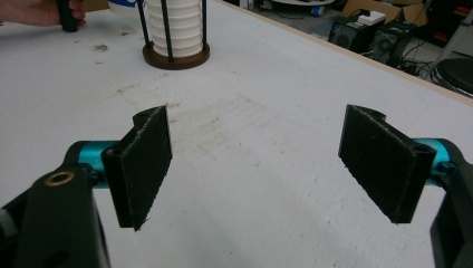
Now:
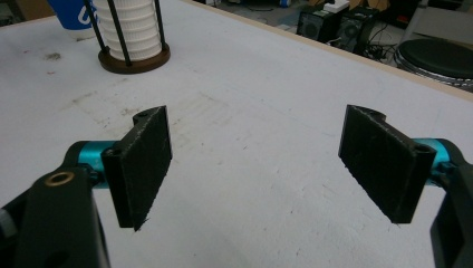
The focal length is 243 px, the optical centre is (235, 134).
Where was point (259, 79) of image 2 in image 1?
[297, 86]
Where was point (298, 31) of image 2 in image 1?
[329, 41]
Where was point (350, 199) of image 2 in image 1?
hidden
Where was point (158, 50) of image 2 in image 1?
[199, 49]
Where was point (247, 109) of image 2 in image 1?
[284, 115]
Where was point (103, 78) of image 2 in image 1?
[146, 72]
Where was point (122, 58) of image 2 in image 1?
[165, 54]
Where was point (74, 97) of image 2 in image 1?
[118, 87]
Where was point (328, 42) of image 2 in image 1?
[361, 54]
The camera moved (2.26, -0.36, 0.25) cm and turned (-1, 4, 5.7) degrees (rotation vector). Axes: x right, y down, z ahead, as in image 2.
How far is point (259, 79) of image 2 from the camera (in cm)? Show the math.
Same point in image 1: (297, 86)
Lens distortion: small
With the camera's turn undone = (297, 86) rotated by (1, -4, -5.7) degrees = (274, 77)
Parallax in x = 274 − 259 = 15 px
Pixels from centre = 274 − 235 = 39 px
Depth = (focal length × move right − pixels from centre × move ahead) ÷ parallax = (243 × 2.26 − 39 × 0.25) ÷ 15 = (549.18 − 9.75) ÷ 15 = 539.43 ÷ 15 = 36.0 cm
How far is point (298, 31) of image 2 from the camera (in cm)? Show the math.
Same point in image 1: (329, 41)
Lens distortion: small
With the camera's turn undone = (329, 41) rotated by (1, -4, -5.7) degrees = (301, 30)
Parallax in x = 301 − 298 = 3 px, too small to triangulate
Depth ≈ 159.4 cm
